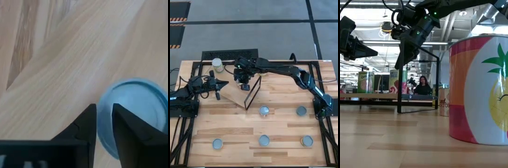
Prompt: Relative to my fingertips, how far to the side is the blue-topped can at (x=144, y=109) (mm)? No need to be exact. Just the number. Use signs: + is left.
Response: -29

